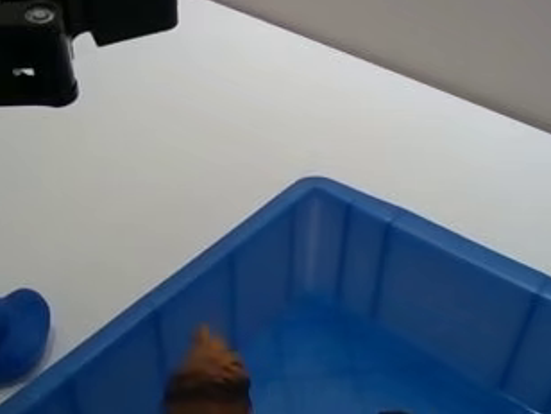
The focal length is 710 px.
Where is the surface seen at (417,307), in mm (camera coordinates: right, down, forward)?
(70, 50, 345)

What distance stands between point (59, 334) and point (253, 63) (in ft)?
1.01

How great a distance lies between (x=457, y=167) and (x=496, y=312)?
192 mm

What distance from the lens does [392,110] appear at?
0.55 m

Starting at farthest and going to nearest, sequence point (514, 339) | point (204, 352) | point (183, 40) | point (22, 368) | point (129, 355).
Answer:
point (183, 40)
point (22, 368)
point (514, 339)
point (129, 355)
point (204, 352)

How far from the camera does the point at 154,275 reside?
405 mm

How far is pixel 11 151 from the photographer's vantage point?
0.49 meters

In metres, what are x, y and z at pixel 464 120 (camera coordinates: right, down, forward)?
(0.142, -0.064, 0.539)

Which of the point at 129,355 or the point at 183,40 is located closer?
the point at 129,355

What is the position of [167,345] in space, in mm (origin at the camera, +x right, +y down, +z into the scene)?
(-47, 59, 299)

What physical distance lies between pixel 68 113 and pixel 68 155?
2.06 inches

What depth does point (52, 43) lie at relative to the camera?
125mm

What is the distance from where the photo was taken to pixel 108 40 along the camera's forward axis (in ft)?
0.48

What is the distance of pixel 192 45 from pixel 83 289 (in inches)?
11.56

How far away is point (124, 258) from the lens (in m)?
0.41

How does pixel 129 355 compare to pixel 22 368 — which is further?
pixel 22 368

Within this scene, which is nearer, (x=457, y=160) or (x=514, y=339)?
(x=514, y=339)

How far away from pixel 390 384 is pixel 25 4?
26.6 centimetres

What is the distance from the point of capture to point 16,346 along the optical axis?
0.33 metres

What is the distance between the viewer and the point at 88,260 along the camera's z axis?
414 mm

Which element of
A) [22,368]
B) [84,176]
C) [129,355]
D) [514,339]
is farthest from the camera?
[84,176]

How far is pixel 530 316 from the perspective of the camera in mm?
305

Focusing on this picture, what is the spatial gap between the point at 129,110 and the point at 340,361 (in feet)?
0.92
